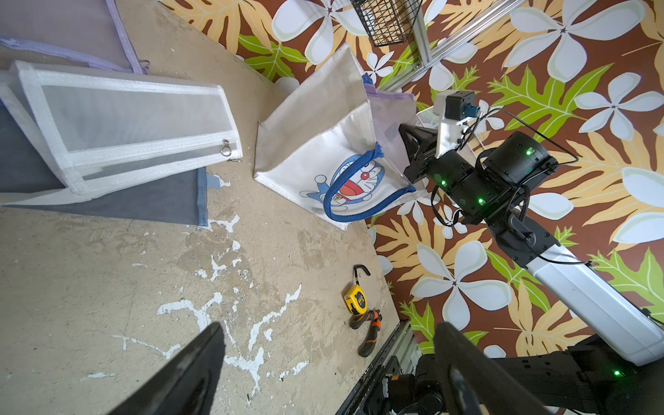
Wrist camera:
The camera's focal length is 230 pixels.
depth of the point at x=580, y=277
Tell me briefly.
The z-distance from the camera to the point at x=580, y=277 is 317 mm.
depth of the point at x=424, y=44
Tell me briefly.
The z-distance from the camera to the point at x=424, y=44 is 694 mm.
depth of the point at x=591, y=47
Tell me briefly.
The z-distance from the camera to the point at x=591, y=47 is 590 mm.
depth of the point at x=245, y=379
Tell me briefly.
The z-distance from the camera to the point at x=245, y=379 is 282 mm.
